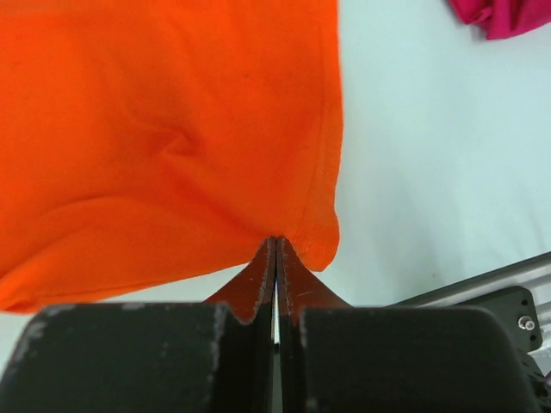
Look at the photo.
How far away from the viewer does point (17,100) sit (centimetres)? 30.1
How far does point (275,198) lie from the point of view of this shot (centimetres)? 31.6
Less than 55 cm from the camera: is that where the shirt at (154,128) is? yes
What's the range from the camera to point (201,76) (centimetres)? 30.9
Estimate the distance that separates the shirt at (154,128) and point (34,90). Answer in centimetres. 11.1
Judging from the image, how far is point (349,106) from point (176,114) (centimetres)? 16.4
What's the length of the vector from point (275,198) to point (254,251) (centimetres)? 5.4
